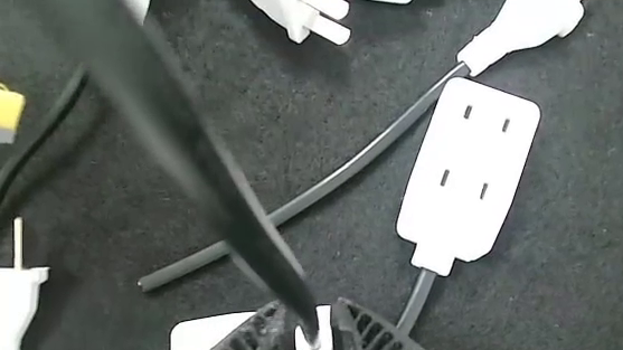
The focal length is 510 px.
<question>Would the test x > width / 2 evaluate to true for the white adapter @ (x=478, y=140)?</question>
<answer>yes</answer>
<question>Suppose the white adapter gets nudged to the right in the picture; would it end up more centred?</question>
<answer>no</answer>
